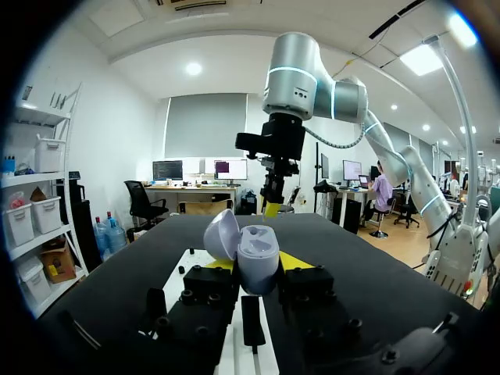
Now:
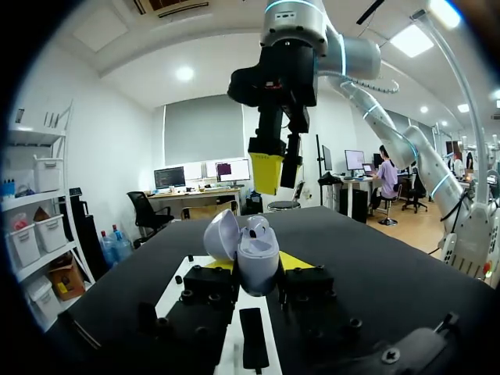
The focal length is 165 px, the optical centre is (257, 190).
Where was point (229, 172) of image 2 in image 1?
[227, 170]
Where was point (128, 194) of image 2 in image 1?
[125, 182]
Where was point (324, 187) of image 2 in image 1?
[319, 194]
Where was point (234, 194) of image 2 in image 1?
[230, 192]
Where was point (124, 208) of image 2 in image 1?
[120, 196]
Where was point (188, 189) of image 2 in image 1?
[185, 183]
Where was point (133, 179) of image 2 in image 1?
[131, 168]
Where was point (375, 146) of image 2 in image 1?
[373, 159]
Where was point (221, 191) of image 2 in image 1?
[217, 189]
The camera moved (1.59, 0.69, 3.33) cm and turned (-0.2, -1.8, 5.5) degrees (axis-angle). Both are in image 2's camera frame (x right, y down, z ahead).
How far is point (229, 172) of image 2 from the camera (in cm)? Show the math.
Same point in image 1: (227, 170)
Lens distortion: small
Without the rotation = (227, 170) rotated by (0.2, 1.8, -5.5) degrees = (231, 172)
Disparity in x = 231 - 229 = 2 px, too small to triangulate
Estimated depth ≈ 257.6 cm
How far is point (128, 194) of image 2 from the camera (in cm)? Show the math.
Same point in image 1: (125, 182)
Lens distortion: too large to triangulate
Estimated depth ≈ 170.4 cm
